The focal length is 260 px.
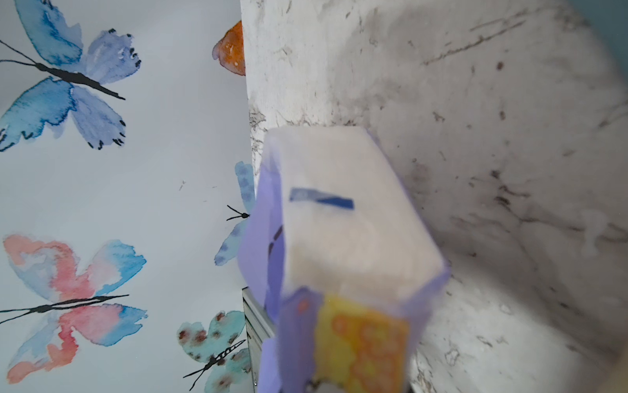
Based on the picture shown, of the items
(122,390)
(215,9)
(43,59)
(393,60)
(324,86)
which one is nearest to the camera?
(393,60)

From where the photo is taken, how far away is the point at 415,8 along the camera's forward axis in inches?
4.40

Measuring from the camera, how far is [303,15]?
0.18 metres

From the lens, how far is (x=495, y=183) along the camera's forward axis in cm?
9.8

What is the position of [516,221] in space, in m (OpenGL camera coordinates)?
(0.078, -0.009, -0.094)

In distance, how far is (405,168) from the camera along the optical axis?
0.13 meters

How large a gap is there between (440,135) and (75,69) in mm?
324

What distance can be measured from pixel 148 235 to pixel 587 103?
0.38 meters

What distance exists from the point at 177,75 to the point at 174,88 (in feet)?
0.04

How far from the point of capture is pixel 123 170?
29.9cm

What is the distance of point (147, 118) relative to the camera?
298 mm

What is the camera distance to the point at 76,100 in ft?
0.88

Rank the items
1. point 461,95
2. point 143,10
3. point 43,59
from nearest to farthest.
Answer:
point 461,95, point 43,59, point 143,10

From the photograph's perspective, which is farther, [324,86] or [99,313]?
[99,313]

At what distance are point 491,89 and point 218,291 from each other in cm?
39.2

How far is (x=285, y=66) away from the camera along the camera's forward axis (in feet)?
0.68

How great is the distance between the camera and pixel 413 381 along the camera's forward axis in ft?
0.21

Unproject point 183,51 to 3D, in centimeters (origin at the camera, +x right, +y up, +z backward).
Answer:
(-14.1, 14.8, -29.9)

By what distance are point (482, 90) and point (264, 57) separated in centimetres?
18.8

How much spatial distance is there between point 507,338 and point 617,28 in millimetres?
107

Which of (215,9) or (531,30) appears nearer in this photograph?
(531,30)

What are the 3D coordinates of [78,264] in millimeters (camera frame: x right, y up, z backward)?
(-245, -66, -300)
